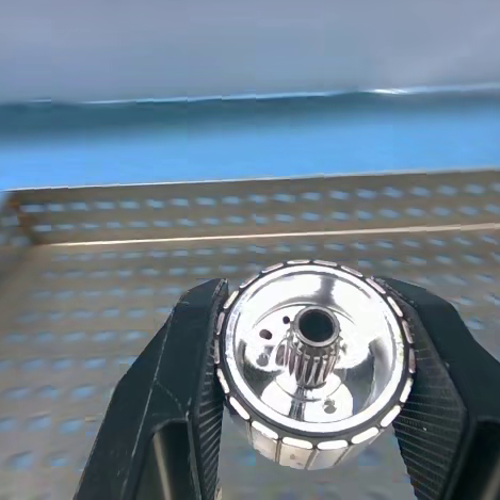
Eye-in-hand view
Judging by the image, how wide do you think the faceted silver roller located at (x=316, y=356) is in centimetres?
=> 3.6 cm
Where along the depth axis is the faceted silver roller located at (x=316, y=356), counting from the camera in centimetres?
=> 7.4 cm
